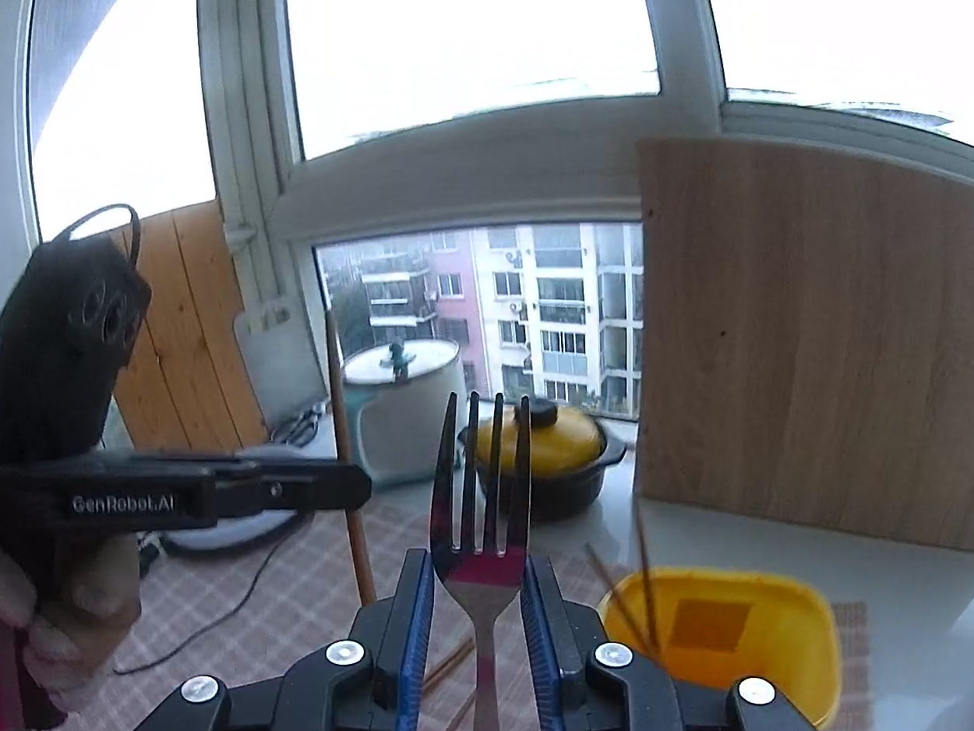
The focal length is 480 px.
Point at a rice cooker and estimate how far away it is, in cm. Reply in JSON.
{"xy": [399, 385], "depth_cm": 58.2}
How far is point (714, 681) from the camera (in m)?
0.289
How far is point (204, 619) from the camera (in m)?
0.449
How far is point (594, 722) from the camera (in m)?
0.067
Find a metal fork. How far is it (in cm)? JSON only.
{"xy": [481, 578], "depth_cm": 11.7}
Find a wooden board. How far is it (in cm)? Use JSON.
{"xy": [854, 357], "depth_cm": 37.2}
